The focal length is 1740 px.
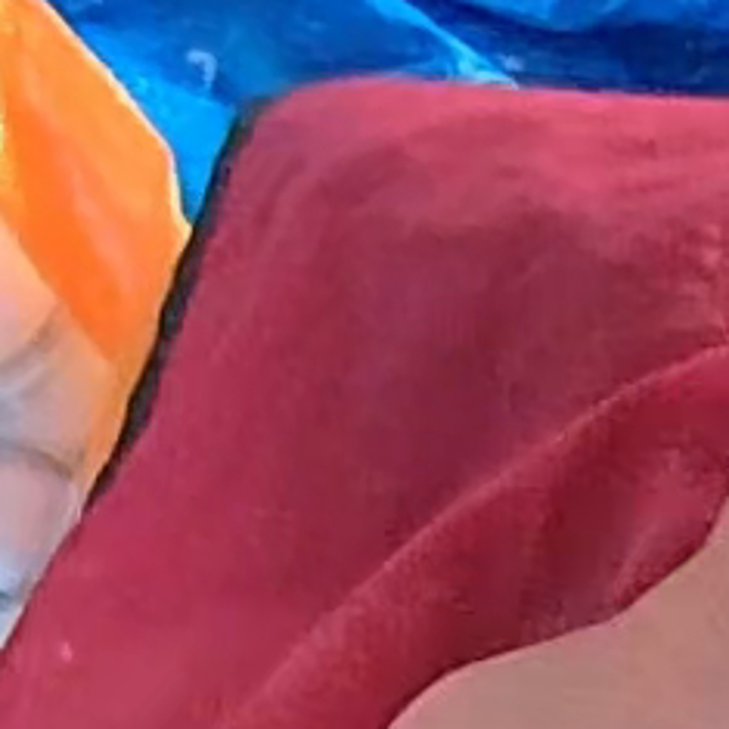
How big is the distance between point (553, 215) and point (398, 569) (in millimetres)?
113

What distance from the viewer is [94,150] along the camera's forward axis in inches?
25.51

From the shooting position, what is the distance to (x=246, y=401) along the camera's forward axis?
1.667ft

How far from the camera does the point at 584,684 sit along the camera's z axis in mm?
332

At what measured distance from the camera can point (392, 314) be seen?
50.4 cm

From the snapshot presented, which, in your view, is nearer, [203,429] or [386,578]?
[386,578]

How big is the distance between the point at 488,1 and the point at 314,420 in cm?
52.1

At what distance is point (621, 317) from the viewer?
48.7 centimetres

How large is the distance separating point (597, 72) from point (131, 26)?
0.852 feet

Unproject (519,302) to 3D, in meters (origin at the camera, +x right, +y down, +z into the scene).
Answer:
(0.044, -0.018, 0.495)

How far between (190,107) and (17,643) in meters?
0.481

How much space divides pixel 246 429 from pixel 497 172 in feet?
0.345

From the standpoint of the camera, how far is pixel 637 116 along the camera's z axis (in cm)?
52.4

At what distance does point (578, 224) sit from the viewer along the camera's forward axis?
1.624ft

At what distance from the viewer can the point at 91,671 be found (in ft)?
1.600

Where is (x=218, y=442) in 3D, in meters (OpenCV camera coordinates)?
(-0.042, 0.022, 0.507)

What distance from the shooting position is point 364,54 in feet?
3.091

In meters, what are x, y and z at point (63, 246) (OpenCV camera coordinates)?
(-0.113, -0.045, 0.666)

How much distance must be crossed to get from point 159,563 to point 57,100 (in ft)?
0.701
